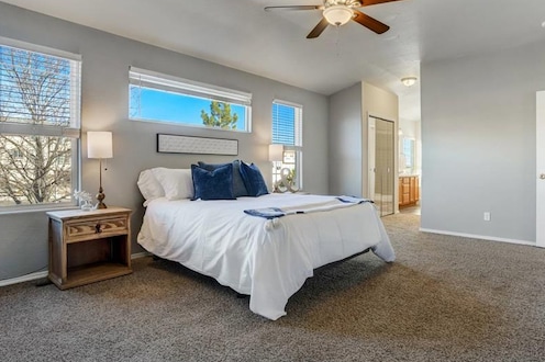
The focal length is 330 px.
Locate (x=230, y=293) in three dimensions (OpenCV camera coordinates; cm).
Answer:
(-35, 94, 287)

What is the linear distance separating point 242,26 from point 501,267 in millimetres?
3987

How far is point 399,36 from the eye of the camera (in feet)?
14.2

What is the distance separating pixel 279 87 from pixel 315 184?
79.9 inches

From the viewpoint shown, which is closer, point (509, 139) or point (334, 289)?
point (334, 289)

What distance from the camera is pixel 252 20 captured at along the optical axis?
12.8 feet

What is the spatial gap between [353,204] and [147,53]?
3.02 meters

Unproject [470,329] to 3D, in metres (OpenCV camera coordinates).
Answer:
(1.29, 0.96, 2.18)

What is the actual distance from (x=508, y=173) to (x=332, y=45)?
122 inches

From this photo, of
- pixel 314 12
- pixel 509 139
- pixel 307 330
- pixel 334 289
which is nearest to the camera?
pixel 307 330

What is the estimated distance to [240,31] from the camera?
406 cm

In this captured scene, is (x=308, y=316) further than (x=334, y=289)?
No

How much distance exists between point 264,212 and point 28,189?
7.85ft

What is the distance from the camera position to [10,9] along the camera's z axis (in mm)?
3022

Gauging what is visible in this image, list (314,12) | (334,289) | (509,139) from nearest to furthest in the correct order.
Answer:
(334,289) < (314,12) < (509,139)

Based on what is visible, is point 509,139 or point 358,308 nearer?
point 358,308

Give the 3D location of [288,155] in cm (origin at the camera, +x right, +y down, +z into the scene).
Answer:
(30, -48, 607)

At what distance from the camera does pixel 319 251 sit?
276 cm

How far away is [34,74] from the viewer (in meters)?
3.23

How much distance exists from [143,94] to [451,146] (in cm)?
452

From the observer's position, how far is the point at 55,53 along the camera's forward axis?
3291 mm

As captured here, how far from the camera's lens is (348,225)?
3106 mm

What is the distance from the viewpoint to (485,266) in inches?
140
